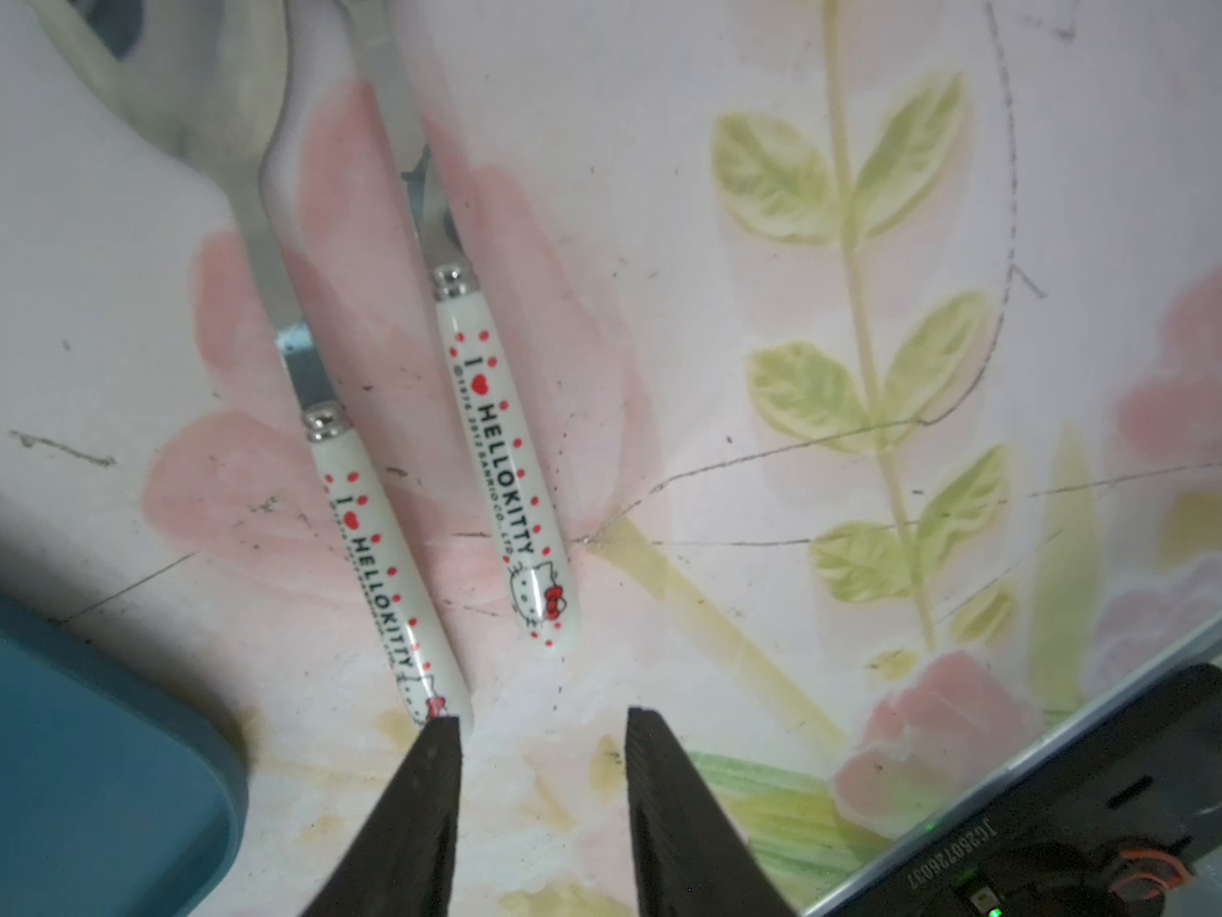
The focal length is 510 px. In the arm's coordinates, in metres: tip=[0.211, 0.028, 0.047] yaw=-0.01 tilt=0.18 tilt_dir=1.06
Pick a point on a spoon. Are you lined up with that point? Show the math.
Spoon: pixel (185, 65)
Spot straight below the gripper: (531, 645)
Gap right in the image ≈ -0.059 m
Gap up in the image ≈ 0.109 m
Image right, in the arm's axes = (cos(yaw), sin(yaw)) = (cos(-0.01), sin(-0.01)) = (1.000, -0.010)
Image up, in the arm's axes = (-sin(yaw), cos(yaw)) = (0.010, 1.000)
Move = gap right × image right + gap up × image up = -0.059 × (1.000, -0.010) + 0.109 × (0.010, 1.000) = (-0.058, 0.110) m
Goal = tip + move = (0.211, 0.028) + (-0.058, 0.110) = (0.153, 0.138) m
Distance to move = √((-0.058)² + 0.110²) = 0.124 m
Lined up (within 0.02 m)? 0.124 ≥ 0.02, so no
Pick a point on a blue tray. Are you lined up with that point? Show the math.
Blue tray: pixel (23, 785)
Spot straight below the gripper: (531, 645)
Gap right in the image ≈ -0.130 m
Gap up in the image ≈ -0.038 m
Image right, in the arm's axes = (cos(yaw), sin(yaw)) = (cos(-0.01), sin(-0.01)) = (1.000, -0.010)
Image up, in the arm's axes = (-sin(yaw), cos(yaw)) = (0.010, 1.000)
Move = gap right × image right + gap up × image up = -0.130 × (1.000, -0.010) + (-0.038) × (0.010, 1.000) = (-0.130, -0.037) m
Goal = tip + move = (0.211, 0.028) + (-0.130, -0.037) = (0.081, -0.009) m
Distance to move = √((-0.130)² + (-0.037)²) = 0.135 m
Lined up (within 0.02 m)? 0.135 ≥ 0.02, so no
